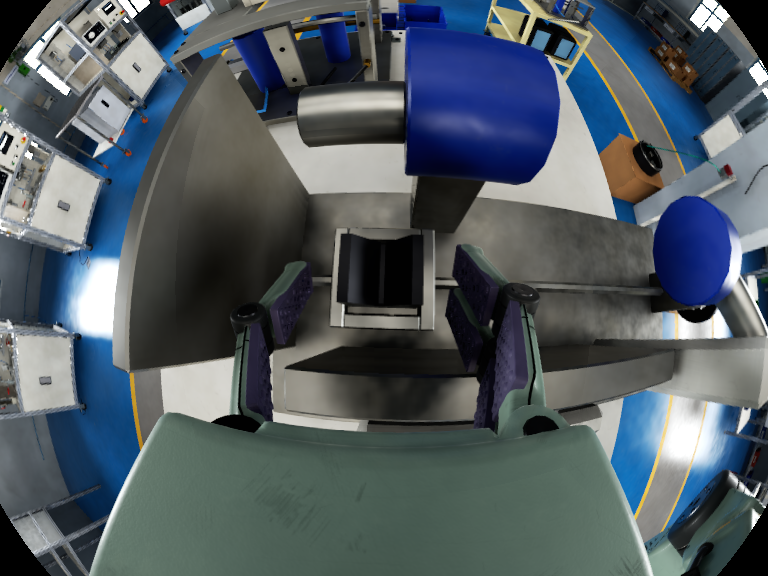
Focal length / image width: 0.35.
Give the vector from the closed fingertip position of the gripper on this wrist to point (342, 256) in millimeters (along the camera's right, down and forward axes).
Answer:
(-28, -24, 56)

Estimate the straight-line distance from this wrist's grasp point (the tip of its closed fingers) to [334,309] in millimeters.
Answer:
94

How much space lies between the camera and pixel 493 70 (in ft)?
0.258

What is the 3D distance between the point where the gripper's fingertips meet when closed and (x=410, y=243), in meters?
0.069

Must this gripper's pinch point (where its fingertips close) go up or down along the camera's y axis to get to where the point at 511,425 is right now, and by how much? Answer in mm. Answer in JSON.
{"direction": "down", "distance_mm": 23}

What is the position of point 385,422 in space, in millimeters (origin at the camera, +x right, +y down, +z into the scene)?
(1, 100, 180)

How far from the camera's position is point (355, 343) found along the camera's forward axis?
0.272 metres

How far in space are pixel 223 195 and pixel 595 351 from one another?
0.302 meters

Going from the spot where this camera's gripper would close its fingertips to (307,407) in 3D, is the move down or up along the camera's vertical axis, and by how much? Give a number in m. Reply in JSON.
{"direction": "down", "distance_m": 0.059}

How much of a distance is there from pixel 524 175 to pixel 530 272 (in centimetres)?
18.8

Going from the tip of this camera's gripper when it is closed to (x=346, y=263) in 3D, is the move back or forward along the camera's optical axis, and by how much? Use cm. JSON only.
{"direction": "forward", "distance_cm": 5.5}

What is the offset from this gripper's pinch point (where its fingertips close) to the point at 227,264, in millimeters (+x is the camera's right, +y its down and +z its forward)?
(-98, -17, 18)

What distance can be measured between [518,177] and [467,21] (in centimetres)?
315.7

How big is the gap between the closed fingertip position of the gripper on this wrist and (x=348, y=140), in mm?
88

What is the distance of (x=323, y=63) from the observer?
38.5 cm

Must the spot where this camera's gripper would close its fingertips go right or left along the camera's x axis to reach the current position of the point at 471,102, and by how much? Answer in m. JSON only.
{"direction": "right", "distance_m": 0.038}

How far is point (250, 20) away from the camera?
18.5 cm

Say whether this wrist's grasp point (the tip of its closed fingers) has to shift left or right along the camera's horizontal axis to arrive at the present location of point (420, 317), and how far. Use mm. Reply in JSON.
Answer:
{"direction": "right", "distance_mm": 31}

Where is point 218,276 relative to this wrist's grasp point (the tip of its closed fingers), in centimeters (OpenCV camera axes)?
(-9.8, -0.9, 0.8)

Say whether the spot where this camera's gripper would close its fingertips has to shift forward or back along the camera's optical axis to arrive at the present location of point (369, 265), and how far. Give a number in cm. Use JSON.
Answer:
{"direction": "forward", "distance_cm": 6.8}
